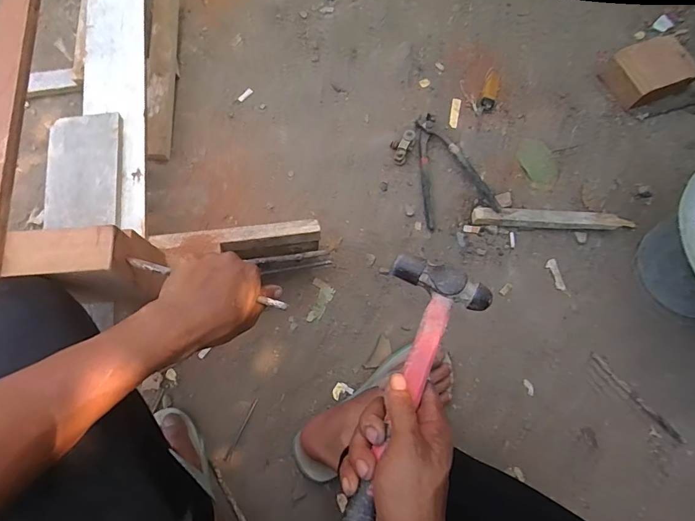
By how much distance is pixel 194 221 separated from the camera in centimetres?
70.1

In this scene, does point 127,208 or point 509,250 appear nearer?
point 127,208

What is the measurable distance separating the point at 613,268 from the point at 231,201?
2.087 feet

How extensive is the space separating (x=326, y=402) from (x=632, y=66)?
29.86 inches

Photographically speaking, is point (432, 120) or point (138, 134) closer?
point (138, 134)

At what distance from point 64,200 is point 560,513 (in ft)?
2.18

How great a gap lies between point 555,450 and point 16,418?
67.8 centimetres

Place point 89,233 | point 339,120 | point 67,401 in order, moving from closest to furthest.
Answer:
point 67,401, point 89,233, point 339,120

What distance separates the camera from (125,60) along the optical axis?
0.60 meters

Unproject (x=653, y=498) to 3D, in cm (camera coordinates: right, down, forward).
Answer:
(44.0, 34.6, 65.2)

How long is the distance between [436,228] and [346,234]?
5.98 inches

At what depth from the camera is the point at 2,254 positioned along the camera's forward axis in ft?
1.22

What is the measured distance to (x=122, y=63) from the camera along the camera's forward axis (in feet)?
1.98

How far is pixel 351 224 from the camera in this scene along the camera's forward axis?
0.73 metres

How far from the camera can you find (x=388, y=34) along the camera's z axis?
81.5 centimetres

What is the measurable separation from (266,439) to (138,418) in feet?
0.88

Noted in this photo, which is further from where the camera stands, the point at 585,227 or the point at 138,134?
the point at 585,227

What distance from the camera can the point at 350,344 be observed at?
0.67 m

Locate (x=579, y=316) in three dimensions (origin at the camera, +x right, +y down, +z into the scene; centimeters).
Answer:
(36.2, 8.9, 69.6)

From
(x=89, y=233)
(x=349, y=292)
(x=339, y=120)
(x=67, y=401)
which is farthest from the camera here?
(x=339, y=120)

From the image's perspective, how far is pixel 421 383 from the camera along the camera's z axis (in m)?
0.37

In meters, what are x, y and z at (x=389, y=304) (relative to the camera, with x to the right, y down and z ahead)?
(0.066, 0.071, 0.696)

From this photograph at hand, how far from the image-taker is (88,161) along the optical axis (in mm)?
546
